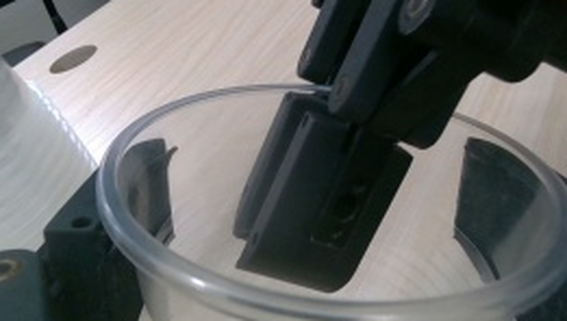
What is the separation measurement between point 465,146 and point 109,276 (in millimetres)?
80

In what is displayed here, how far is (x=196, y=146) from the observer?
11.2cm

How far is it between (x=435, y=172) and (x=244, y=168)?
0.160 ft

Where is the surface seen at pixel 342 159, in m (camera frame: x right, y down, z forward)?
(0.011, 0.000, 0.092)

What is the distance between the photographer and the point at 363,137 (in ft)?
0.288

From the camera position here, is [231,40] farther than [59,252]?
Yes

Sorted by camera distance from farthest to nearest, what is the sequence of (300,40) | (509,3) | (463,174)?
(300,40), (463,174), (509,3)

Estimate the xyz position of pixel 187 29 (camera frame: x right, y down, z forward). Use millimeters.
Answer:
(-87, -120, 422)

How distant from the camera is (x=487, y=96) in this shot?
243 mm

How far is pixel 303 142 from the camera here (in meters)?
0.090

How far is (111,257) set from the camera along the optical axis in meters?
0.071

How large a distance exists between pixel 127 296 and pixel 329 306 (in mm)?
38

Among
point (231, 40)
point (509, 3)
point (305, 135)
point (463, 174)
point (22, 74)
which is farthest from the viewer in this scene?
point (22, 74)

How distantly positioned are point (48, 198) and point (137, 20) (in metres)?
0.357

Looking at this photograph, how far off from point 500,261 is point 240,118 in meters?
0.067

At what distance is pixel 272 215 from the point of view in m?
0.096

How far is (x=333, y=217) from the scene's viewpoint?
3.78 inches

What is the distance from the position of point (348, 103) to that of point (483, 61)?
2.2 cm

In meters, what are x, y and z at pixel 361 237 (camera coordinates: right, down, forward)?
(0.016, 0.016, 0.099)

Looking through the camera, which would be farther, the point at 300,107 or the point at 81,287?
the point at 300,107

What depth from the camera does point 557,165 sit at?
19.9cm

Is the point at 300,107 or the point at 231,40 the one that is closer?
the point at 300,107

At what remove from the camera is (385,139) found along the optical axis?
0.088 m
